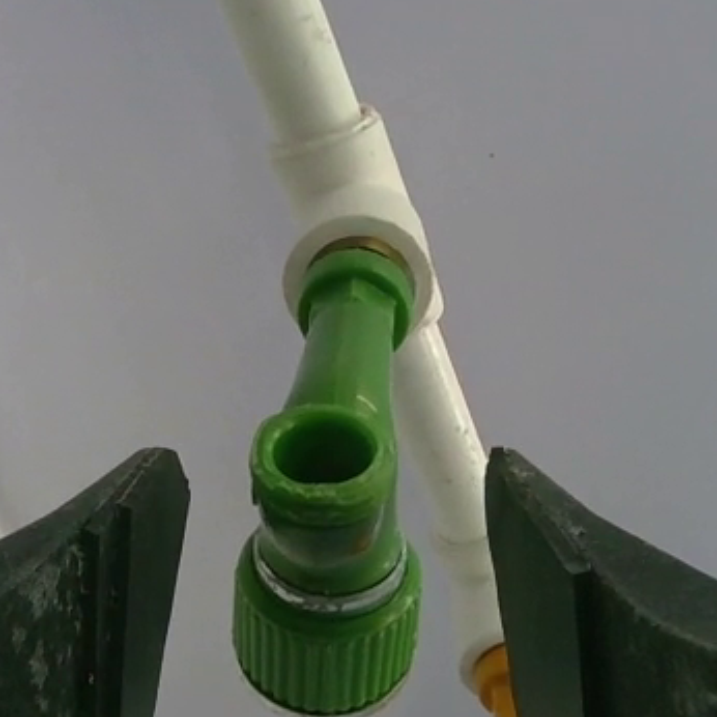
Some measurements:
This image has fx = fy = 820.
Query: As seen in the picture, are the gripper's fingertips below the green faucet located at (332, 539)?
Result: no
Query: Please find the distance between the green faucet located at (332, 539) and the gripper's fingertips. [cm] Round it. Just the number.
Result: 4
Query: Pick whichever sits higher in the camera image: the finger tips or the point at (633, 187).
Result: the point at (633, 187)
